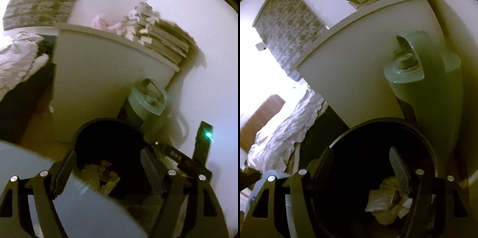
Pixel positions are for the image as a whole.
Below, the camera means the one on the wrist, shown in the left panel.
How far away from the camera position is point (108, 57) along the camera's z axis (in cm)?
41.8

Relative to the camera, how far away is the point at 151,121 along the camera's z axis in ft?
1.332

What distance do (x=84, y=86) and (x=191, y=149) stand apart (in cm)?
56.9

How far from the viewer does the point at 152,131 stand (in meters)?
0.448

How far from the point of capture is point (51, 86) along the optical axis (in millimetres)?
1109

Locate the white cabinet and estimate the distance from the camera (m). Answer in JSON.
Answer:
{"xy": [101, 82], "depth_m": 0.495}

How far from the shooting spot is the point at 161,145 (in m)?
0.213

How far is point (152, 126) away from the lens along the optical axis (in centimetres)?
42.2

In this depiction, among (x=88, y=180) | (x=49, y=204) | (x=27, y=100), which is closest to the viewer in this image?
(x=49, y=204)

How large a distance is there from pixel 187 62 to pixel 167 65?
0.452 feet

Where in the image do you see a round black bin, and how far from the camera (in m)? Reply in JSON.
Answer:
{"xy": [96, 123], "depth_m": 0.359}

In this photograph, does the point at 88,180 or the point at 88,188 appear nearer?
the point at 88,188

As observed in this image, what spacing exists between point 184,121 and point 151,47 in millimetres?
380

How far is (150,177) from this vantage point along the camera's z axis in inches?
3.46

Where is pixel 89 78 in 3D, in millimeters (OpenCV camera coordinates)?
(-131, -182, 469)

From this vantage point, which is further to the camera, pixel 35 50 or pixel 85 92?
pixel 35 50

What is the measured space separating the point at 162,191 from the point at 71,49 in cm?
49.0

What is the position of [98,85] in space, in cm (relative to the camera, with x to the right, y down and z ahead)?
(-9.1, -15.7, 50.3)

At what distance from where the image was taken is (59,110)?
55.7cm
